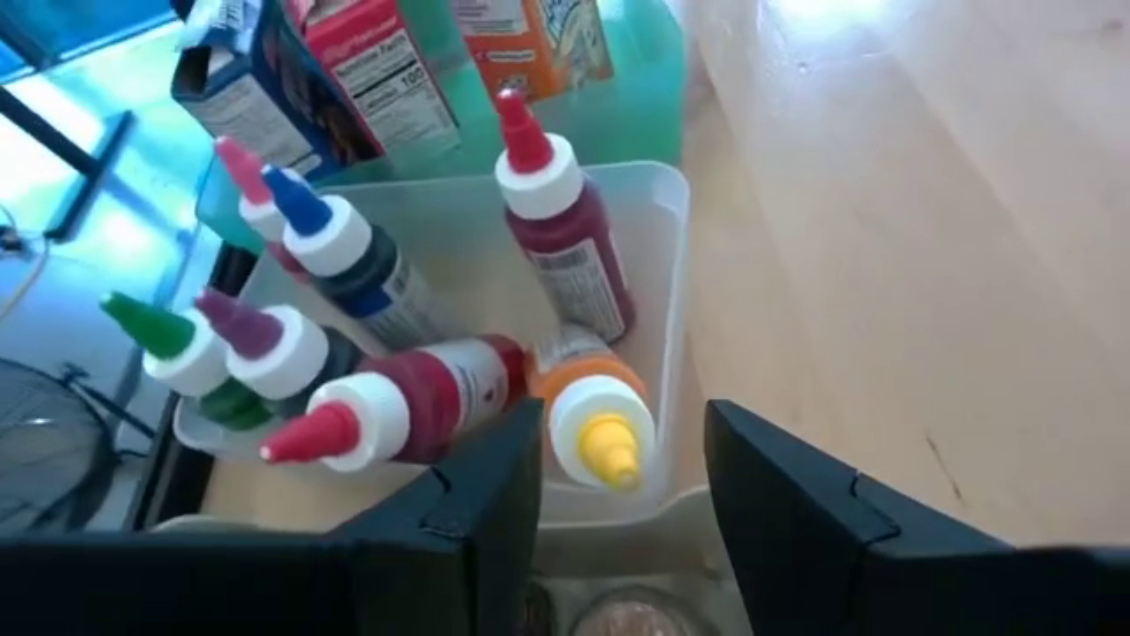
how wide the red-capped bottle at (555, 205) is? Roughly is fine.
Looks like 3 cm.
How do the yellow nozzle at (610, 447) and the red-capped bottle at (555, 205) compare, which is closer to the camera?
Closer: the yellow nozzle
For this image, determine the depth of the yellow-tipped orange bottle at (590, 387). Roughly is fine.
I'd estimate 15 cm.
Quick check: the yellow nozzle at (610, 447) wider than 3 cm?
no
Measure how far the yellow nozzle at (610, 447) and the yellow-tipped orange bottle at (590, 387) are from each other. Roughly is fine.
I get 2 cm.
